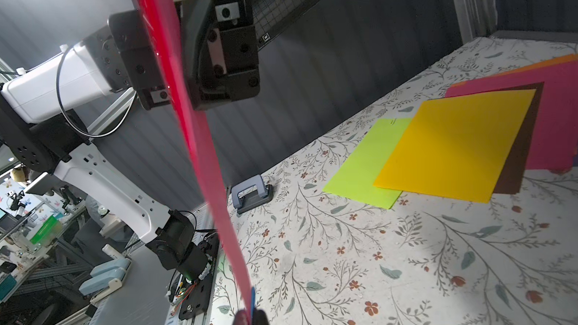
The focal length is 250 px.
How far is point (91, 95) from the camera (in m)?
0.314
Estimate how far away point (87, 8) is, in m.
0.572
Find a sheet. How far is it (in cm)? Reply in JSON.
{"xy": [447, 157], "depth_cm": 36.8}
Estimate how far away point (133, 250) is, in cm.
93.9
